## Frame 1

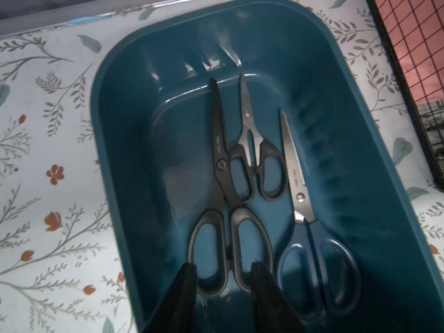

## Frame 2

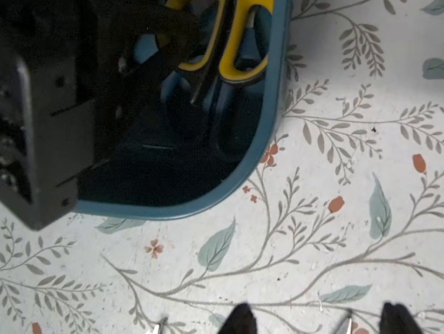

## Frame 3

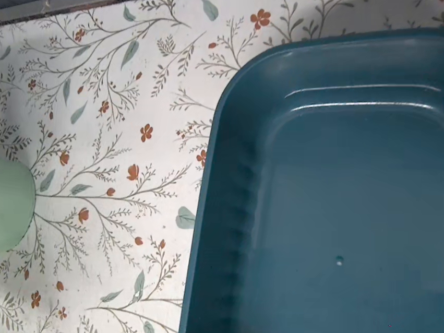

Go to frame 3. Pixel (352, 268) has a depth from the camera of 0.241 meters.
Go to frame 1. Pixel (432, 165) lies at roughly 0.176 meters from the camera.
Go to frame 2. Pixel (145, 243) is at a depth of 0.248 meters.
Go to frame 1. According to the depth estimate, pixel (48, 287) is 0.156 meters from the camera.
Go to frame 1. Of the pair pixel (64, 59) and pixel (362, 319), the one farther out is pixel (64, 59).
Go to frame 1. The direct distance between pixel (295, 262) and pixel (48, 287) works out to 0.209 meters.
